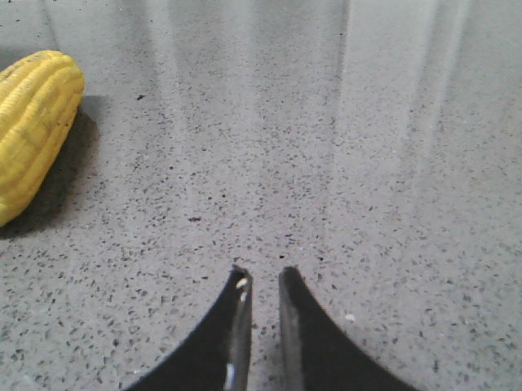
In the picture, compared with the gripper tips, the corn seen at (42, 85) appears higher.
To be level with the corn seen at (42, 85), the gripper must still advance 140 millimeters.
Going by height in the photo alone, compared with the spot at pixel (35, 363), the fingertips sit higher.
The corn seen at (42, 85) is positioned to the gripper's left.
